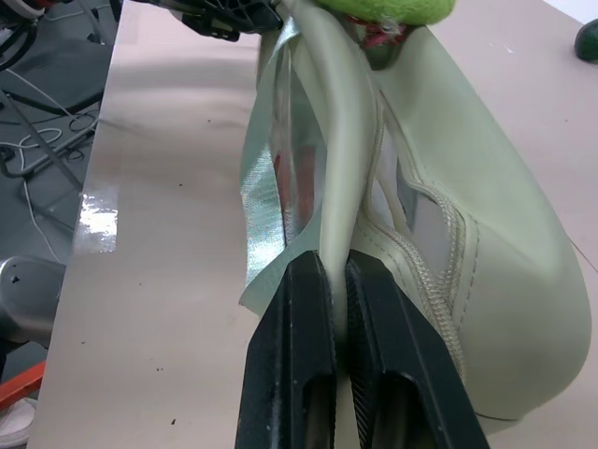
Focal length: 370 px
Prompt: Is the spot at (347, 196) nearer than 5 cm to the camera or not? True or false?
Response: False.

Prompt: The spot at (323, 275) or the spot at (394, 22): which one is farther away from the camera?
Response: spot at (394, 22)

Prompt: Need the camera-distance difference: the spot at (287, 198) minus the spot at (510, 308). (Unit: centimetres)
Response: 7.6

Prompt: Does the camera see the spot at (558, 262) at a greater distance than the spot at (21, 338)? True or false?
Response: False.

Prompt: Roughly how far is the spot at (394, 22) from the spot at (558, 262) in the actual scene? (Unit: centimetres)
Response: 11.5

